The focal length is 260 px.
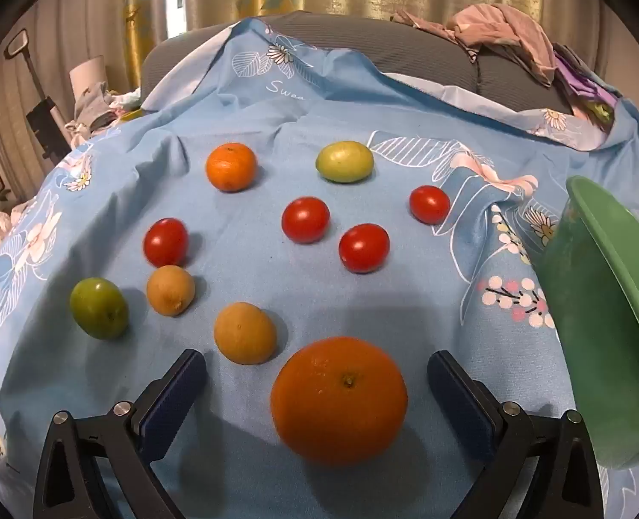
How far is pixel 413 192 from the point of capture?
17.6 centimetres

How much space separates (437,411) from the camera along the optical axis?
8.9 cm

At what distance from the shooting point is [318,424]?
2.43 inches

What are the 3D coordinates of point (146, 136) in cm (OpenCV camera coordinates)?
(-22.1, -16.3, 25.9)

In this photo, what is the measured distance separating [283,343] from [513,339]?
10.6 centimetres

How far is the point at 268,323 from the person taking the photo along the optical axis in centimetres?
10.6

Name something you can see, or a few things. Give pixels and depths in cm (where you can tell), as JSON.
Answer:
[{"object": "green bowl", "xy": [598, 325]}, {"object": "grey sofa", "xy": [406, 48]}, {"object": "blue flowered cloth", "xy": [243, 445], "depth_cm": 8.1}]

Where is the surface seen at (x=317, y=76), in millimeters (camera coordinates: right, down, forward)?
(-3, -325, 386)

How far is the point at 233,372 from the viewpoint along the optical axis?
0.104 metres

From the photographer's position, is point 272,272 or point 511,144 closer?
point 272,272

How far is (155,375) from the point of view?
0.324 ft

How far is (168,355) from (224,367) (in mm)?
31

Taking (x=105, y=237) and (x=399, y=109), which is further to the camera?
(x=399, y=109)

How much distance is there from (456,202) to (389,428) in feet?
0.545

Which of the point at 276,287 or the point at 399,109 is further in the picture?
the point at 399,109

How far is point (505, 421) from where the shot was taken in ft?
0.172

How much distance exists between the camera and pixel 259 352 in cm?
10.2

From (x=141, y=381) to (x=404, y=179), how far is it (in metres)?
0.230
